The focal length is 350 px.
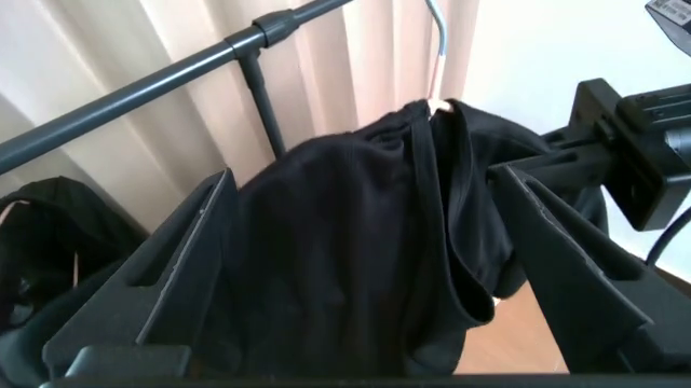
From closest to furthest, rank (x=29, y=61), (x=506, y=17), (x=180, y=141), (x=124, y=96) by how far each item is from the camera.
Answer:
(x=124, y=96), (x=29, y=61), (x=180, y=141), (x=506, y=17)

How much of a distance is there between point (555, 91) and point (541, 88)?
51 mm

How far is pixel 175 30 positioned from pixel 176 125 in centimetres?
16.6

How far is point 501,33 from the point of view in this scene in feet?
3.58

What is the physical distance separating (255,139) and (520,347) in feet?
3.78

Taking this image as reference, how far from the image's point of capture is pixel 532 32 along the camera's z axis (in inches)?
46.21

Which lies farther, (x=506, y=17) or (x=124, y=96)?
(x=506, y=17)

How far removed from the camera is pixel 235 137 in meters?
0.73

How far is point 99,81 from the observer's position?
0.54m

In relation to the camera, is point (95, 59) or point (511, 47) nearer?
point (95, 59)

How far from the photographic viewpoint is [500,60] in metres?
1.18

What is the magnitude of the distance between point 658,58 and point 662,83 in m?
0.07

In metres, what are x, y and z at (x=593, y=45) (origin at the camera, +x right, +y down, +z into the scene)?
(0.762, -0.453, 1.047)

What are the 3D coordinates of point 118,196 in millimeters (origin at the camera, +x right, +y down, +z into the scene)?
(-415, 4, 643)

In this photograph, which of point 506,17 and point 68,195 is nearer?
point 68,195

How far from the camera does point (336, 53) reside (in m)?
0.77

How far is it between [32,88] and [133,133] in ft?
0.46

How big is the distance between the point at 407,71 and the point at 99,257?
796mm

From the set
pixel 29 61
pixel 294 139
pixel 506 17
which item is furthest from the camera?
pixel 506 17

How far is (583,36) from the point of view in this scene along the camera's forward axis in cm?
105.3

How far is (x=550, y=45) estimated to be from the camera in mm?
1145

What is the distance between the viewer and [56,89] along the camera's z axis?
1.678 ft

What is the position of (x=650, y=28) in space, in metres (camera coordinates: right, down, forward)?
(0.815, -0.440, 0.914)
